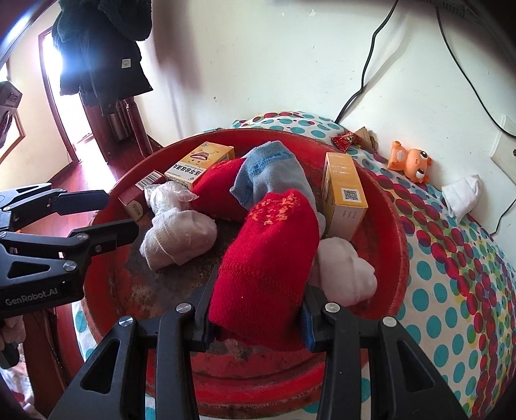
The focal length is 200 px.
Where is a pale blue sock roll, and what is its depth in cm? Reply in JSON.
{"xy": [274, 174], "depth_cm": 14.1}
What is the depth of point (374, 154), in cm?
30.1
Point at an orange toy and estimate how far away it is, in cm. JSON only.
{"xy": [408, 162], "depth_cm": 23.8}
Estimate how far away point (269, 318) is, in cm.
7.4
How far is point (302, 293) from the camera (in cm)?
8.7
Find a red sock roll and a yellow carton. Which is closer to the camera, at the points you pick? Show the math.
Red sock roll: at (268, 258), depth ≈ 8.3 cm
Yellow carton: at (345, 191), depth ≈ 16.3 cm
Depths: 8.3 < 16.3
Answer: red sock roll
